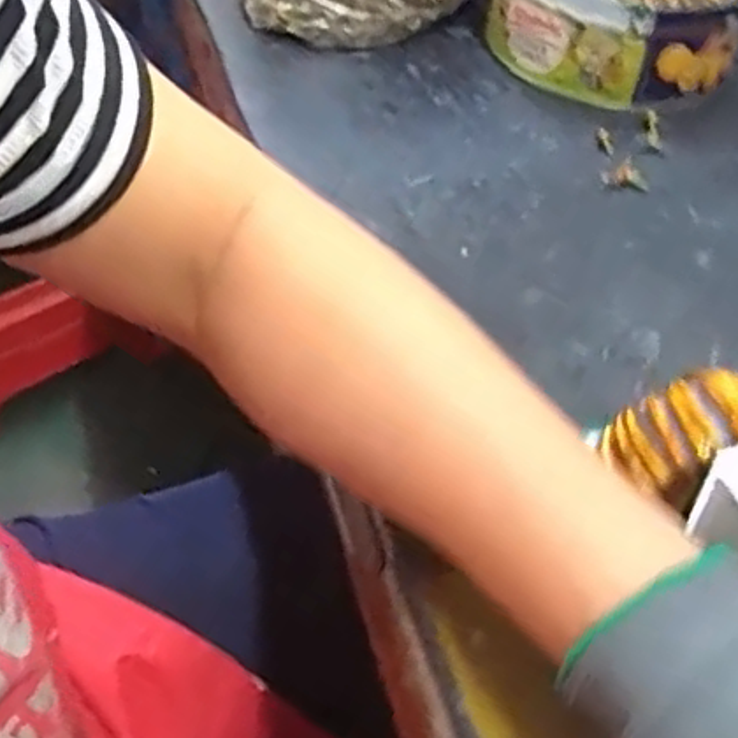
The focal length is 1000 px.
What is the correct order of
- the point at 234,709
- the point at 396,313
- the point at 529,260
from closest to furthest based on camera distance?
the point at 396,313
the point at 529,260
the point at 234,709

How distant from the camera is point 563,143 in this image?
52.0 centimetres

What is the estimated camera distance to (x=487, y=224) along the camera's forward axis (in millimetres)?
476

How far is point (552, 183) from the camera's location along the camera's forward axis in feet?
1.640

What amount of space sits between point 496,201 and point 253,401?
0.204m

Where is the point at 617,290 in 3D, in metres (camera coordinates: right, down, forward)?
(0.112, -0.036, 0.447)

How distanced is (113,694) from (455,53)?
39.0 centimetres

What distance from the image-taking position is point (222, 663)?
0.506 meters

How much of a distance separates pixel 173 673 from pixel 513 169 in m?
0.302

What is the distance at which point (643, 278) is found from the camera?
45.6 cm

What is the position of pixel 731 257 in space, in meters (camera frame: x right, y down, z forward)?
(0.173, -0.054, 0.473)

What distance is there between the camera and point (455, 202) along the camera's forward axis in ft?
1.592

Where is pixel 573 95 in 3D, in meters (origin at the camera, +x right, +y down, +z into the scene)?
(0.116, -0.154, 0.554)

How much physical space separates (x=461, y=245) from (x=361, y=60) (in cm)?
18.4

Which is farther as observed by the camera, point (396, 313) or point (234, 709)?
point (234, 709)

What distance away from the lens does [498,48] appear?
579 mm

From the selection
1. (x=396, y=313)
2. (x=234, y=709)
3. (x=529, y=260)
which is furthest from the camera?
(x=234, y=709)

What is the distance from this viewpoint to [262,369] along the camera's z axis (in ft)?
1.077

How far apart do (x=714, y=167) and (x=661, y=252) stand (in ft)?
0.265

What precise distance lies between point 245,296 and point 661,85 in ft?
1.068

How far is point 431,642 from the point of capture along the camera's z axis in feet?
1.066
